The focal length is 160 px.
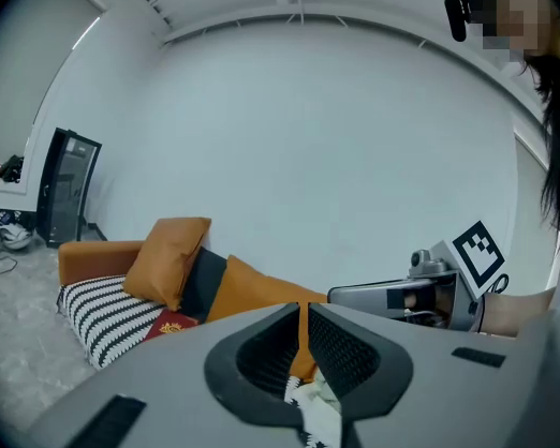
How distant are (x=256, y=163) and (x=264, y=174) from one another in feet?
0.271

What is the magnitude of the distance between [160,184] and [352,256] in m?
1.369

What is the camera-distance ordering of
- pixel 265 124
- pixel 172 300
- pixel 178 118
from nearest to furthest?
1. pixel 172 300
2. pixel 265 124
3. pixel 178 118

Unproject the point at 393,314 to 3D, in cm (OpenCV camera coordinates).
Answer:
(10.2, 8.7, 11.8)

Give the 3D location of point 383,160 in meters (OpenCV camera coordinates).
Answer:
(0.511, -0.325, 0.677)

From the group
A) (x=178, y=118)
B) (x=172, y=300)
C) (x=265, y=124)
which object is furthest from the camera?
(x=178, y=118)

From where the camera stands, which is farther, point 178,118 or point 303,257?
point 178,118

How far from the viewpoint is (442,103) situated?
552 millimetres

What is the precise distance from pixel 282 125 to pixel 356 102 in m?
0.449

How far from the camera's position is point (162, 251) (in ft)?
2.368

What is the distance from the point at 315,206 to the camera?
76.9cm

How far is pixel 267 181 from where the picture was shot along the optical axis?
0.847 meters

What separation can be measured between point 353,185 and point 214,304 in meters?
0.859

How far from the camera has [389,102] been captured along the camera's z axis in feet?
2.166

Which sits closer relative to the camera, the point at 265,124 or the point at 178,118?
the point at 265,124

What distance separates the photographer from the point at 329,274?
73.7 cm

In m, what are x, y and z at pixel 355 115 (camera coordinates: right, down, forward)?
(0.394, -0.602, 0.721)

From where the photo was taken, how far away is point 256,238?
847 millimetres

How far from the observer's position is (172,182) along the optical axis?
1.057m

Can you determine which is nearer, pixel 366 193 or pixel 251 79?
pixel 366 193

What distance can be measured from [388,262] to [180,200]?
1270 mm

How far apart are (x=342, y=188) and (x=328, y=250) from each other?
0.311m

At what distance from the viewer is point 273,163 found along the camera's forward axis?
84.5cm
